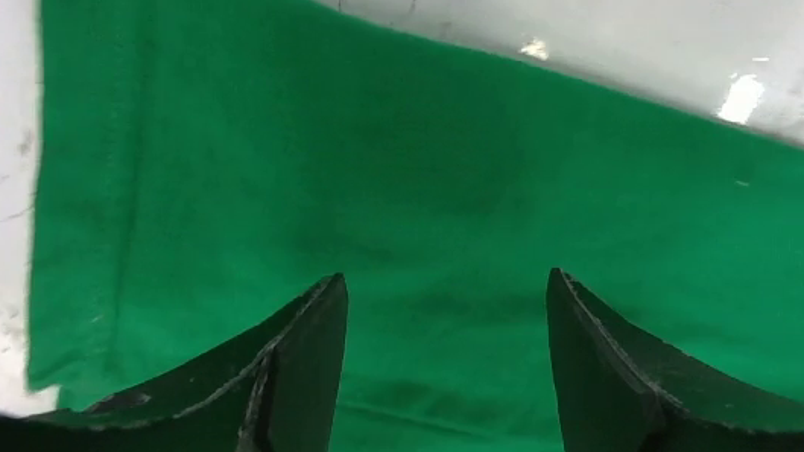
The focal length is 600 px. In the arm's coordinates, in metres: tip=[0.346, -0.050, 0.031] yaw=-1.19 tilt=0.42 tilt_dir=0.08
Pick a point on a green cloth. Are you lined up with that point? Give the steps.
Green cloth: at (251, 143)
Spot straight below the gripper: (434, 244)
Error right in the image ≈ -0.045 m
Error up in the image ≈ 0.033 m
Image right, in the arm's axes = (cos(yaw), sin(yaw)) = (cos(-1.19), sin(-1.19)) = (0.372, -0.928)
Image up, in the arm's axes = (-sin(yaw), cos(yaw)) = (0.928, 0.372)
Move = error right * image right + error up * image up = -0.045 * (0.372, -0.928) + 0.033 * (0.928, 0.372) = (0.014, 0.054) m
Goal = tip + move = (0.346, -0.050) + (0.014, 0.054) = (0.360, 0.004) m
Distance to move = sqrt(0.014^2 + 0.054^2) = 0.056 m
Lined up (within 0.02 m)? 0.056 >= 0.02, so no
